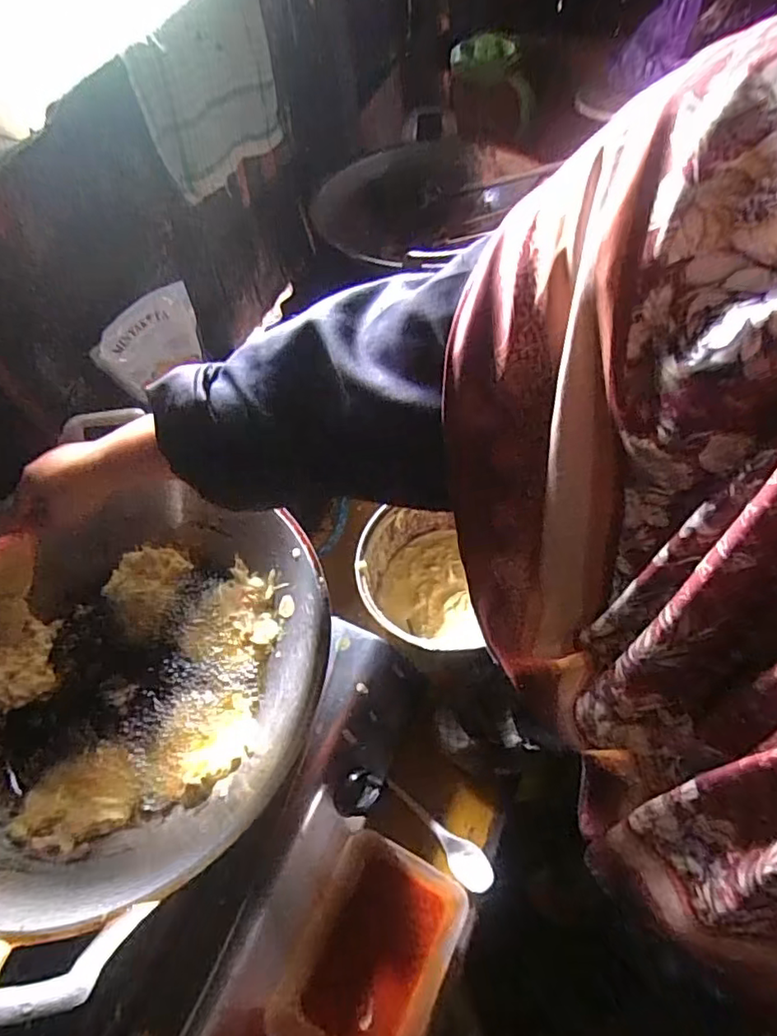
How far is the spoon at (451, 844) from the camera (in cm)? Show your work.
Opposite edges: (393, 781), (479, 895)
Real size across the view ≈ 14.5 cm
Apparent size = √((479 − 393)² + (895 − 781)²) = 143 px
Focal length ≈ 580 px
Distance = focal length × real size / apparent size = 580 × 14.5 / 143 = 58.8 cm
